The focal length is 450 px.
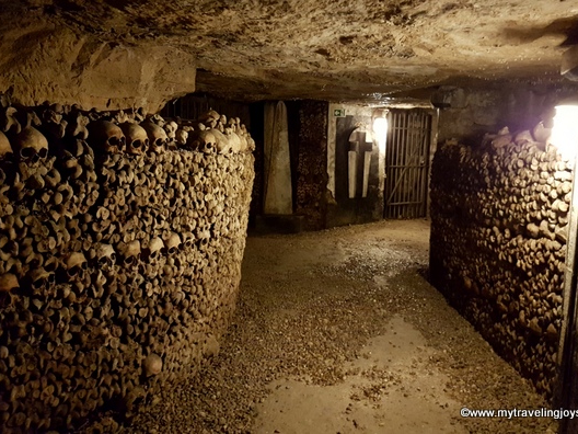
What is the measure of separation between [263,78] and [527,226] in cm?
332

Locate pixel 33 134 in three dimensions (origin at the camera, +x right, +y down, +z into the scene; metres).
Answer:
(-1.33, -0.43, 2.34)

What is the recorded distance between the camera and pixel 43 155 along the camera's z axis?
96.5 inches

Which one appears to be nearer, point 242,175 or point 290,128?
point 242,175

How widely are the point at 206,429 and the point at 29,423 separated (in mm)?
1103

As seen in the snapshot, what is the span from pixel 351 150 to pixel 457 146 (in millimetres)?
4285

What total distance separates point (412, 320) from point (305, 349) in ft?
4.78

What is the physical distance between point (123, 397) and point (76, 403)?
0.34m

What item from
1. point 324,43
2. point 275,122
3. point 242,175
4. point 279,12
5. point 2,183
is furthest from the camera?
point 275,122

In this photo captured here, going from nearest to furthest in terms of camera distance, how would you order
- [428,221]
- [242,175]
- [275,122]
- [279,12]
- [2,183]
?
[2,183] → [279,12] → [242,175] → [275,122] → [428,221]

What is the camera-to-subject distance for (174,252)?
11.5ft

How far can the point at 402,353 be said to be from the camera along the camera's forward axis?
14.2 feet

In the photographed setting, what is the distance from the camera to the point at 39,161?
2.45m

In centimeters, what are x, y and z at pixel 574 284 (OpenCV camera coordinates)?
(199, 47, 308)

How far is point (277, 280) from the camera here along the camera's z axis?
627cm

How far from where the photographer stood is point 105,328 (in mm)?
2959

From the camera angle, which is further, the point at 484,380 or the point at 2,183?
the point at 484,380

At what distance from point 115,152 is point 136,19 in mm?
883

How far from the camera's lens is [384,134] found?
10307mm

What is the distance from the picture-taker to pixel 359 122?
993cm

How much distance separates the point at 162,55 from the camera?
3983 mm

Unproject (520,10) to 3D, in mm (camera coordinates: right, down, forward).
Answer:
(1354, -1206, 2580)

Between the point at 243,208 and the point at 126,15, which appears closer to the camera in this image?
the point at 126,15
